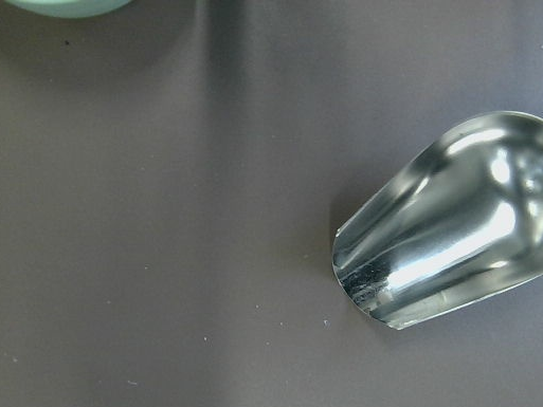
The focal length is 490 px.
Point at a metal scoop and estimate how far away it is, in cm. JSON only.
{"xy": [486, 210], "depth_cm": 28.6}
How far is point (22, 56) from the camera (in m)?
0.300
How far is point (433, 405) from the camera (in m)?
0.310
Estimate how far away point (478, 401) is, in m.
0.311
